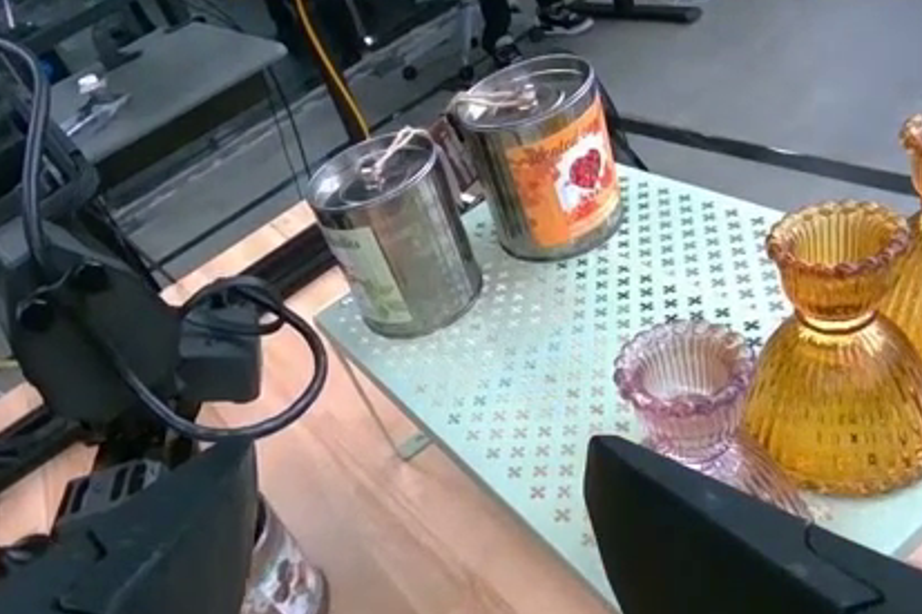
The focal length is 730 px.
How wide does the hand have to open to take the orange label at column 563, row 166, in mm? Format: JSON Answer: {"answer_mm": 55}
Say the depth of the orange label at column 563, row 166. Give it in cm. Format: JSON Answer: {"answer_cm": 38.1}
